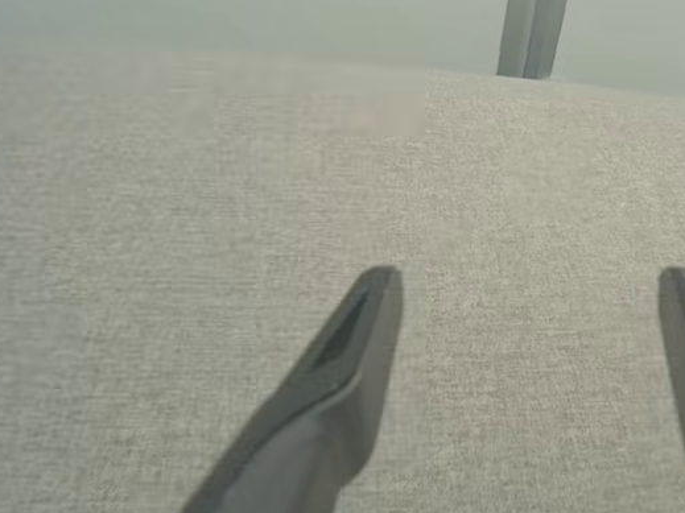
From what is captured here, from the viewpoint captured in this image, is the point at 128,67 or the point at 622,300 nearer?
the point at 622,300

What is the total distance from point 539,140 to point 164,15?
0.515m

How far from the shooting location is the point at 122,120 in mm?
338

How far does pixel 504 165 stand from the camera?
12.21 inches

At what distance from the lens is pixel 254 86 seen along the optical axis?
1.240ft

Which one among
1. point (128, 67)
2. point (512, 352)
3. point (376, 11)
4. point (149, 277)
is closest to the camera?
point (512, 352)

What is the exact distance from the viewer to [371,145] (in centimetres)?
32.2

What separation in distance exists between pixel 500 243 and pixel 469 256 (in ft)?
0.056

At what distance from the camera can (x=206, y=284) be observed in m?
0.245

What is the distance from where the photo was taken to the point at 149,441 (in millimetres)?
197

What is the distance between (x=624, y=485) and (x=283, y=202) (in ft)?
0.568

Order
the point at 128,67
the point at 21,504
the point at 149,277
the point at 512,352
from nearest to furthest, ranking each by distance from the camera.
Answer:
the point at 21,504 < the point at 512,352 < the point at 149,277 < the point at 128,67

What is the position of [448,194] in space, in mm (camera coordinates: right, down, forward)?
(47, -28, 287)

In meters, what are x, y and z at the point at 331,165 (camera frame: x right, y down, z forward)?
(-0.003, -0.042, 0.306)

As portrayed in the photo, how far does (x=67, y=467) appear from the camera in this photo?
193 millimetres

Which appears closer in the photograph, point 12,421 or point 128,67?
point 12,421

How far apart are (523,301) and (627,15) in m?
0.602

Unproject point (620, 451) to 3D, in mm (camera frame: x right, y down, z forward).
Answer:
(84, 61, 186)

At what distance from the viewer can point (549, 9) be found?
2.288 feet

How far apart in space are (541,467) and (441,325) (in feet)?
0.204

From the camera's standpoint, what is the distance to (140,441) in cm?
19.7

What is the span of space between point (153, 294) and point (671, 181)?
241 millimetres
